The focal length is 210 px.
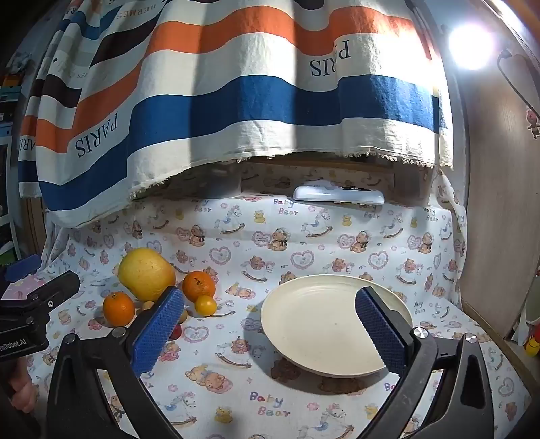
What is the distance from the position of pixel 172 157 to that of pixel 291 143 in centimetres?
16.7

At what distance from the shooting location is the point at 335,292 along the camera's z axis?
0.299 m

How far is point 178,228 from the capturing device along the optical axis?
32.3 centimetres

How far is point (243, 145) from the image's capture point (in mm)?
234

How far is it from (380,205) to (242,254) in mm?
234

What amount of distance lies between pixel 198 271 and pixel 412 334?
28.8 cm

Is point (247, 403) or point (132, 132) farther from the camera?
point (132, 132)

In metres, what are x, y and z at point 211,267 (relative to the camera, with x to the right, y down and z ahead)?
(-0.099, 0.067, 0.335)

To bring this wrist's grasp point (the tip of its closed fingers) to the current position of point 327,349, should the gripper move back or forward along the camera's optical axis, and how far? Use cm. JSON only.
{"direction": "forward", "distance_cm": 6.7}

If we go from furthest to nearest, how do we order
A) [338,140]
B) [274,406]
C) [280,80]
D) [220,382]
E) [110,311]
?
[338,140], [280,80], [110,311], [220,382], [274,406]

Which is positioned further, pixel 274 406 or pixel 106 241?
pixel 106 241

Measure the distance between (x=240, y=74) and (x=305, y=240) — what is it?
10.10 inches

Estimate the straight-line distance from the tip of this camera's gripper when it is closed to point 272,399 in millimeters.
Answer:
119

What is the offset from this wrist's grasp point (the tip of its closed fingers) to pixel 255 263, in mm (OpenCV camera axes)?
(-24, 20, 199)

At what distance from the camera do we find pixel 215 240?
324mm

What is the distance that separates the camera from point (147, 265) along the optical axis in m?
0.241

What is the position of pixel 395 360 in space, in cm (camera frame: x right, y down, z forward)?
(4.8, 5.0, 5.6)

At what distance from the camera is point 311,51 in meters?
0.266

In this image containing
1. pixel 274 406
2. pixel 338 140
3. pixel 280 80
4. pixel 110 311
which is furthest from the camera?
pixel 338 140

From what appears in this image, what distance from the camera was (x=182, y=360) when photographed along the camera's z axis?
0.177 m

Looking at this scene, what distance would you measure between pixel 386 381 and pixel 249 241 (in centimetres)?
27.0

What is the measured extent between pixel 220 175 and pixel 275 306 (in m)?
0.215

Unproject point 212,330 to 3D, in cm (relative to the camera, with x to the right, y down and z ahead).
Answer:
(-7.2, 12.9, 23.1)

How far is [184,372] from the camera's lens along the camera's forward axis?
161 millimetres

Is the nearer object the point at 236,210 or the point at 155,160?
the point at 155,160

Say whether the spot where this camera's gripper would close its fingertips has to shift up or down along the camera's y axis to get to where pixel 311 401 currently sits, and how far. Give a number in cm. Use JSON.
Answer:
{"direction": "down", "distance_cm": 12.0}

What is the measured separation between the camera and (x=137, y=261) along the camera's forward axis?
0.775 ft
